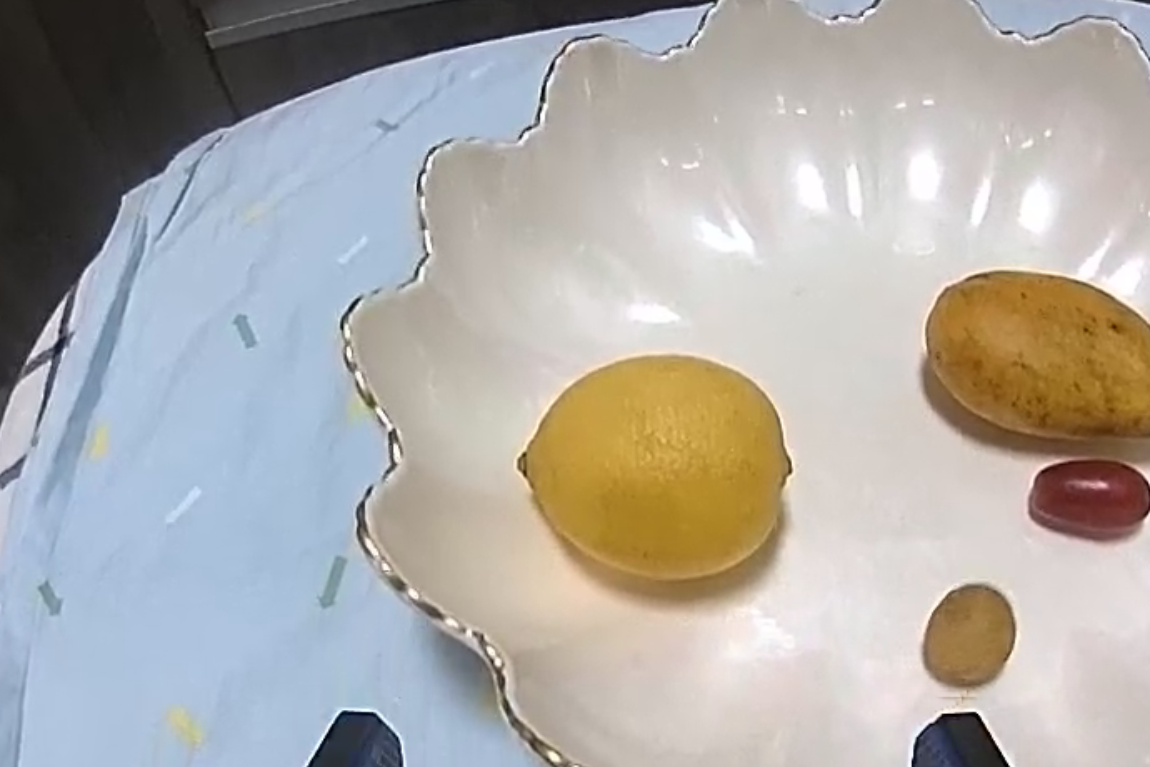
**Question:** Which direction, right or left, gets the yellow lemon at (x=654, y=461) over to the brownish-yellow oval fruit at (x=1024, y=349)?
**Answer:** Right

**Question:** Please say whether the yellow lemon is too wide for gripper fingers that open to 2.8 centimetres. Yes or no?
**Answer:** Yes

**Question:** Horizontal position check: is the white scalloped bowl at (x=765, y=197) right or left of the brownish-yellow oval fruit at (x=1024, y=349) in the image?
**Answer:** Left

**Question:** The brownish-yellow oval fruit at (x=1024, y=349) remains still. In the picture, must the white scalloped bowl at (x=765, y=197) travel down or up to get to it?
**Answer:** Down

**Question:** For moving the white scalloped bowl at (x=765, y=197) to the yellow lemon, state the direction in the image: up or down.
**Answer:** Down

